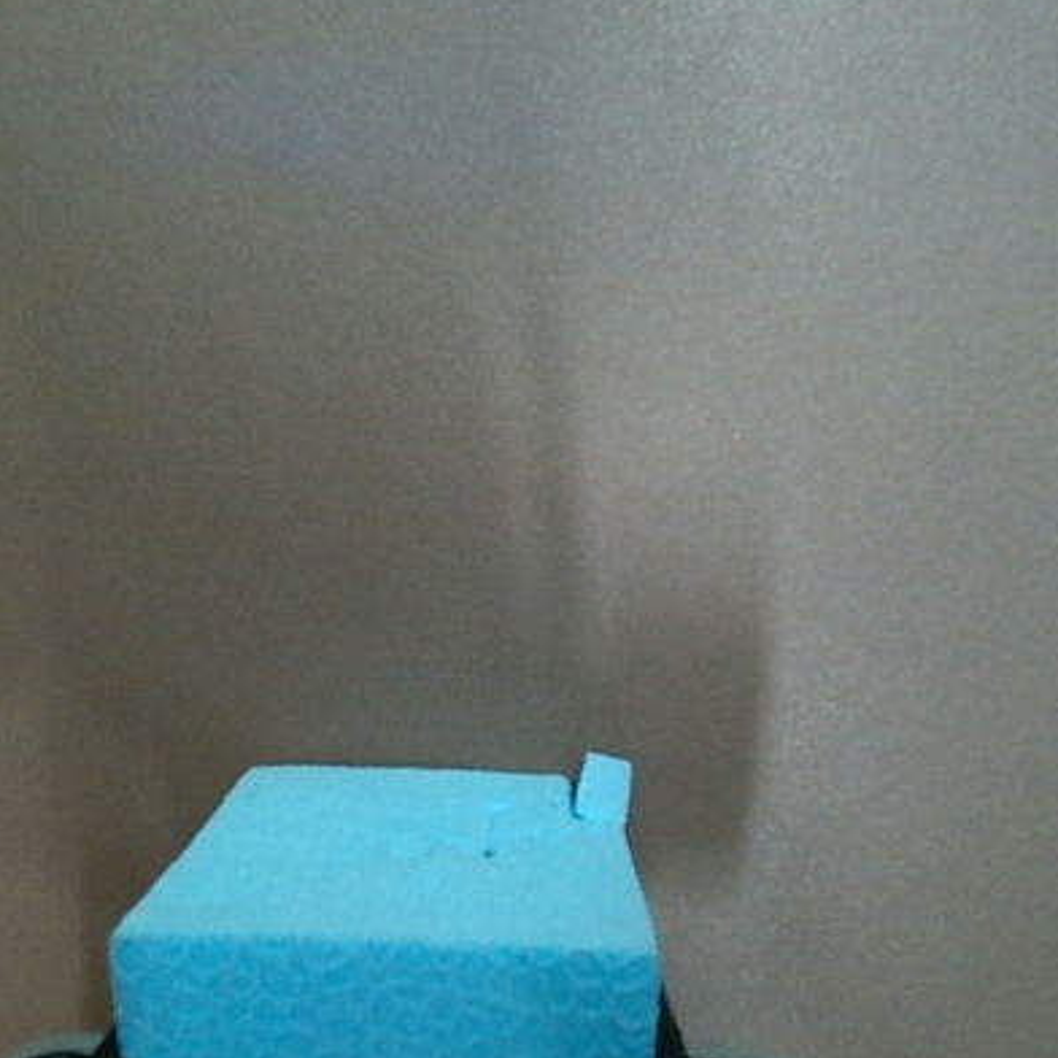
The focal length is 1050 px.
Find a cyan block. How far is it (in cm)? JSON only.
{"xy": [384, 989], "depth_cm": 10.6}
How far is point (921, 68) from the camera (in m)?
0.146
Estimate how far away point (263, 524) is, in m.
0.164
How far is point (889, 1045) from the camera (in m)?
0.170
